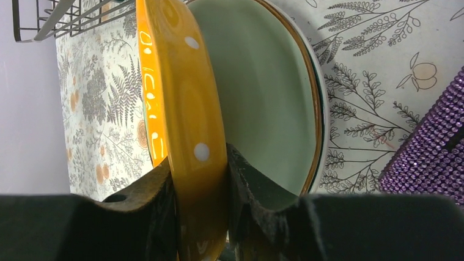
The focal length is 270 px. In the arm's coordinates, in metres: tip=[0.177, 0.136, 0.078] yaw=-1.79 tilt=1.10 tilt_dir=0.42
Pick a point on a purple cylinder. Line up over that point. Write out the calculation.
Purple cylinder: at (423, 170)
Going straight down, the gripper lands at: (251, 141)
Offset right in the picture: about 0.090 m
Offset up in the picture: about -0.001 m
Picture right, in the arm's axes = (cos(yaw), sin(yaw)) = (cos(-1.79), sin(-1.79)) = (-0.217, -0.976)
Picture up, in the arm's axes = (-sin(yaw), cos(yaw)) = (0.976, -0.217)
Move = offset right * picture right + offset up * picture up = 0.090 * (-0.217, -0.976) + (-0.001) * (0.976, -0.217) = (-0.021, -0.088) m
Goal = tip + move = (0.177, 0.136) + (-0.021, -0.088) = (0.156, 0.048) m
Distance to move = sqrt((-0.021)^2 + (-0.088)^2) = 0.090 m
Already lined up (within 0.02 m)? 0.090 >= 0.02, so no
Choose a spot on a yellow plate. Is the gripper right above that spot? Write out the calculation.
Yellow plate: at (186, 132)
Going straight down, the gripper lands at: (251, 141)
Offset right in the picture: about 0.032 m, ignoring height (the point only appears left of the landing spot because of the viewpoint)
Offset up in the picture: about 0.016 m
Picture right, in the arm's axes = (cos(yaw), sin(yaw)) = (cos(-1.79), sin(-1.79)) = (-0.217, -0.976)
Picture up, in the arm's axes = (-sin(yaw), cos(yaw)) = (0.976, -0.217)
Move = offset right * picture right + offset up * picture up = 0.032 * (-0.217, -0.976) + 0.016 * (0.976, -0.217) = (0.009, -0.035) m
Goal = tip + move = (0.177, 0.136) + (0.009, -0.035) = (0.186, 0.101) m
Distance to move = sqrt(0.009^2 + (-0.035)^2) = 0.036 m
Lined up (within 0.02 m)? 0.036 >= 0.02, so no
